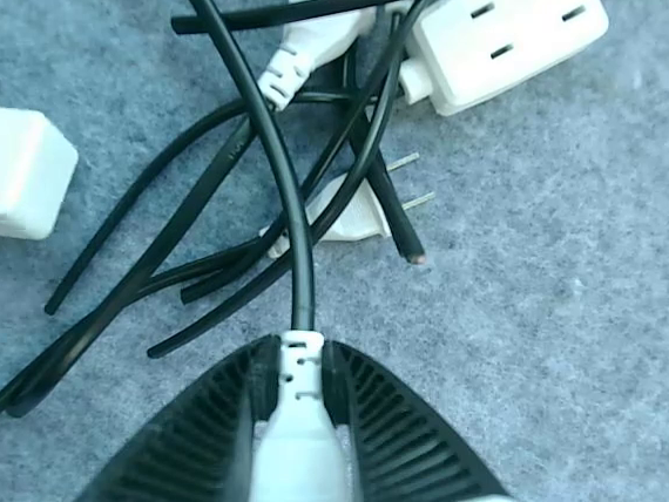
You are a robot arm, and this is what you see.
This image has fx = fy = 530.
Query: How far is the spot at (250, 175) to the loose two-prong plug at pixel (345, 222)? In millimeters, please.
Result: ~33 millimetres
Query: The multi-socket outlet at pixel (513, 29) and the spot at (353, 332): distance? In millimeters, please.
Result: ~98 millimetres
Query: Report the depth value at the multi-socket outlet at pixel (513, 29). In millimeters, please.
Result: ~142 millimetres
